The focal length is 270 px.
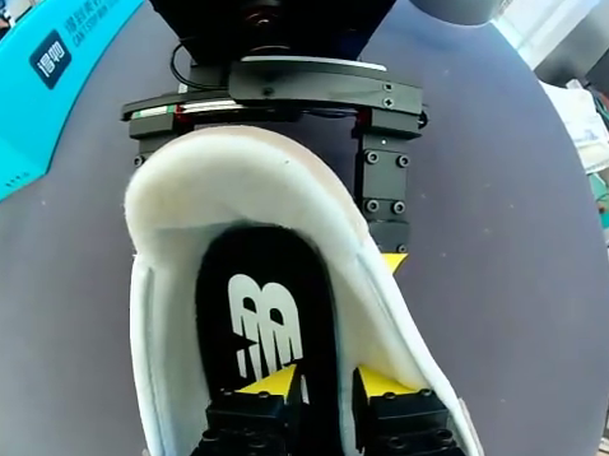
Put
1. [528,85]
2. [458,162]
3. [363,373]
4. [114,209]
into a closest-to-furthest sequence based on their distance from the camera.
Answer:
1. [363,373]
2. [114,209]
3. [458,162]
4. [528,85]

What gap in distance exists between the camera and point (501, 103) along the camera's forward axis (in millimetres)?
224

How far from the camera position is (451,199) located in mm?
177

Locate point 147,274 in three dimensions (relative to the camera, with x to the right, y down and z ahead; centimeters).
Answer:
(-4.4, 1.1, 6.6)

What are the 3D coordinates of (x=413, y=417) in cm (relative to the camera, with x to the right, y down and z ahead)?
(3.2, 5.6, 6.1)

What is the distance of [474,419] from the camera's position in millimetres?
127

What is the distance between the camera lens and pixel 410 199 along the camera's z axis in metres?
0.174

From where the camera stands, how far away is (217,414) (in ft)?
0.221

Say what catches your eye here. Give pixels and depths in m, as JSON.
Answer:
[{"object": "black insole", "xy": [257, 302], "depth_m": 0.108}]

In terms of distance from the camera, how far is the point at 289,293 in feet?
0.353

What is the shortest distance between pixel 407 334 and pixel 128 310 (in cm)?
16.2

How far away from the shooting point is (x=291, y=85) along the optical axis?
8.9 centimetres

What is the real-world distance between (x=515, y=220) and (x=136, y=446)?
341mm

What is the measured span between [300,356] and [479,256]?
14.6 cm

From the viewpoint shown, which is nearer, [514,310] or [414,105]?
[414,105]

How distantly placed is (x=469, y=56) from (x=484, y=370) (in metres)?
0.355

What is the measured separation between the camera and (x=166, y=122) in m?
0.096

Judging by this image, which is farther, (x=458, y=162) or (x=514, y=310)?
(x=458, y=162)
